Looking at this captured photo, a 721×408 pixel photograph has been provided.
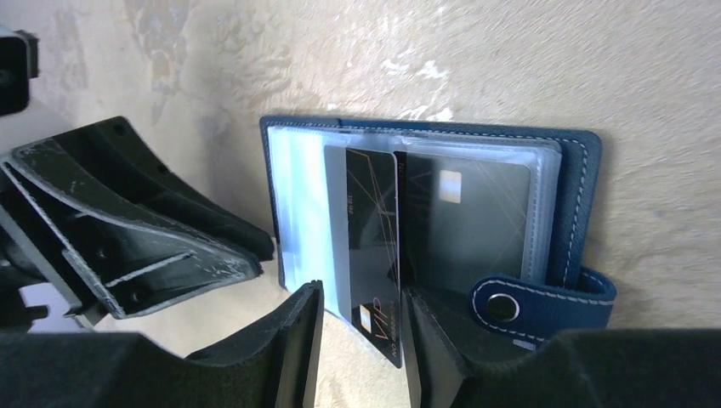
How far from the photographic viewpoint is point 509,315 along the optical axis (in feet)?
0.368

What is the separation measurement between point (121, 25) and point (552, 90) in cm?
33.9

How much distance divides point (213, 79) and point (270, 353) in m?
0.204

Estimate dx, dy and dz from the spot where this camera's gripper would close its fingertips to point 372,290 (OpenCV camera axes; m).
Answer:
(0.004, 0.009, 0.010)

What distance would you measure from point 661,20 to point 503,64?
4.1 cm

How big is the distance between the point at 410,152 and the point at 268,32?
10.8 centimetres

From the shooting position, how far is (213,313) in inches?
12.37

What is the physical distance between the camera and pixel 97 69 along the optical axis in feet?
1.173

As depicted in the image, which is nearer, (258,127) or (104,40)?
(258,127)

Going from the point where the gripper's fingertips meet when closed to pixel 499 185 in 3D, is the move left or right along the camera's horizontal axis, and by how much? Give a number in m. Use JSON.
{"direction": "right", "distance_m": 0.045}

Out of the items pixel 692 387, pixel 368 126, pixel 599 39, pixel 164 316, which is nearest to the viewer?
pixel 692 387

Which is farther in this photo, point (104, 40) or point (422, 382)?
point (104, 40)

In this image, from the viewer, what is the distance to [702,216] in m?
0.097

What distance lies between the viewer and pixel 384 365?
191 millimetres

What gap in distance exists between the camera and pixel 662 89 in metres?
0.096

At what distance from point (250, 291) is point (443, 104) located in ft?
0.640

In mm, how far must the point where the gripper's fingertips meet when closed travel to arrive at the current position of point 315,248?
49

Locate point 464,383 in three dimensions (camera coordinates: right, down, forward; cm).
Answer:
(1.8, 3.2, 6.7)

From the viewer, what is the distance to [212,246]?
19.0cm

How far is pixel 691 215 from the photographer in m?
0.098

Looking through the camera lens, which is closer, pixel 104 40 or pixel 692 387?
pixel 692 387

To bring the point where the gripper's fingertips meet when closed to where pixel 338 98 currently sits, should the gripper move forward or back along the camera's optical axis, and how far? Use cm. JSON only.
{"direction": "forward", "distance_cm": 2.0}

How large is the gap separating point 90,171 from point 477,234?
200mm

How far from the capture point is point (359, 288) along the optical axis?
0.166 metres

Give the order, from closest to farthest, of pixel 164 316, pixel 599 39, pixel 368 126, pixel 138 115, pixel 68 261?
1. pixel 599 39
2. pixel 368 126
3. pixel 68 261
4. pixel 138 115
5. pixel 164 316

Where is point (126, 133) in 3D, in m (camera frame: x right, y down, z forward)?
(-0.141, -0.045, 0.214)

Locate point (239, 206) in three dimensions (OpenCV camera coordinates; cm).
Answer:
(-8.5, -0.2, 24.5)
